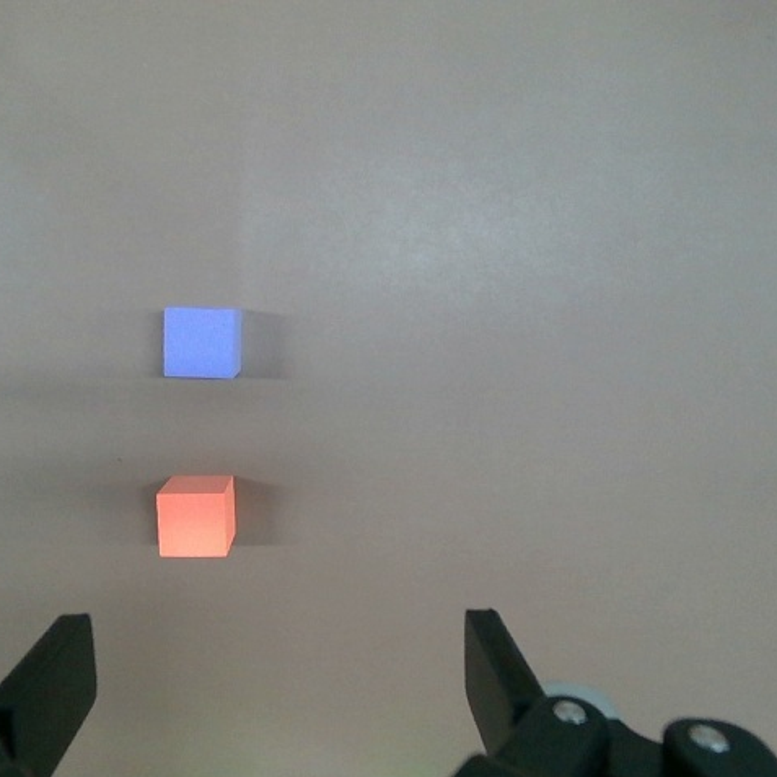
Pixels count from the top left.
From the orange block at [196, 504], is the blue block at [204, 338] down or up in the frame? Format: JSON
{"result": "up"}
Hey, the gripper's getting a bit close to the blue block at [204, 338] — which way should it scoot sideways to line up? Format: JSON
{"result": "left"}
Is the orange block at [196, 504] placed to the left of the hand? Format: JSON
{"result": true}
